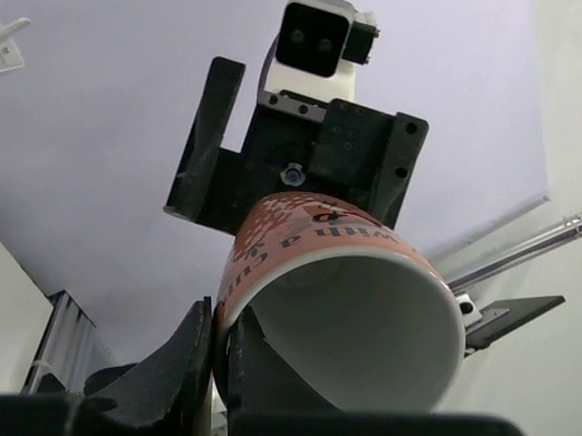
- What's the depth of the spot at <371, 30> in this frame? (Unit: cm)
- Around 31.5 cm
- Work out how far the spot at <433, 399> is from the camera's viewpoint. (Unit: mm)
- Around 143 mm
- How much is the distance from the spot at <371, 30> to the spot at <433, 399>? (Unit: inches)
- Around 9.4 in
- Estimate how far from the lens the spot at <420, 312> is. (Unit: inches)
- Around 6.1 in
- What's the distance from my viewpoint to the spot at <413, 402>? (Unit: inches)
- Around 5.8 in
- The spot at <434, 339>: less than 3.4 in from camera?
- No
